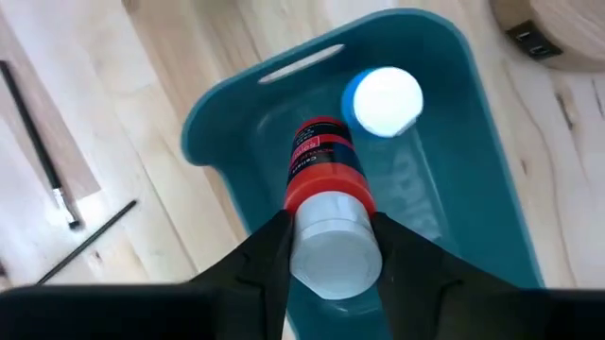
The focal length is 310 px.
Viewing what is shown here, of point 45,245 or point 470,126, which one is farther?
point 45,245

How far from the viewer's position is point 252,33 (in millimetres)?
216

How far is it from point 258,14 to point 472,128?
0.159 m

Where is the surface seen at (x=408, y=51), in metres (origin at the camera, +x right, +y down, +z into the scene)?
(0.056, -0.064, 0.163)

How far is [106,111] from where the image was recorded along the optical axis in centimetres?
23.5

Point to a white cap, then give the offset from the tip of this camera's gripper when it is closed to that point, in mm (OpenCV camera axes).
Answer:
(384, 100), offset (19, -45, 5)

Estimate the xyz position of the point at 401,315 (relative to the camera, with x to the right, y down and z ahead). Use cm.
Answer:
(2.5, 3.7, 7.8)

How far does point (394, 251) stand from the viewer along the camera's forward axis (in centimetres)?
8.0

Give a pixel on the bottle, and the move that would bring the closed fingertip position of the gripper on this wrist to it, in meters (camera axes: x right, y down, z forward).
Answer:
(321, 175), offset (-0.004, -0.017, -0.003)

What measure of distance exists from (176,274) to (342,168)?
0.688 feet

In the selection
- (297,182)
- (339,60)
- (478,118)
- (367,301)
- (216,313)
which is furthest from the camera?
(367,301)

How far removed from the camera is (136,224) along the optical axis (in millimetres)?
252

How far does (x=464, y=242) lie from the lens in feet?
0.685

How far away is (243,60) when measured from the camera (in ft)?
0.721

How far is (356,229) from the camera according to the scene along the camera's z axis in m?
0.087

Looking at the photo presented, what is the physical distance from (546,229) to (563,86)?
0.102 m

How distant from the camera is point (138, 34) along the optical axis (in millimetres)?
222

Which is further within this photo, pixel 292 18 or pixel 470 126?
pixel 292 18

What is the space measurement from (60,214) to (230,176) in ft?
0.582
